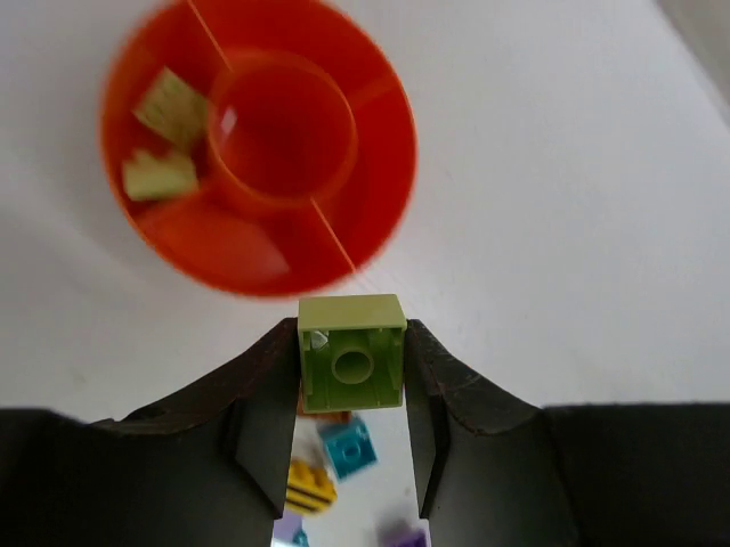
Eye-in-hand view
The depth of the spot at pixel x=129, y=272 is 27.3 cm.
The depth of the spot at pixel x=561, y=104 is 38.6 cm.
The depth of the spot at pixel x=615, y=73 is 40.7 cm.
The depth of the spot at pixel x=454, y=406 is 7.6 cm.
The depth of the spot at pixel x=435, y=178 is 34.6 cm.
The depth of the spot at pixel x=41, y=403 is 26.1 cm.
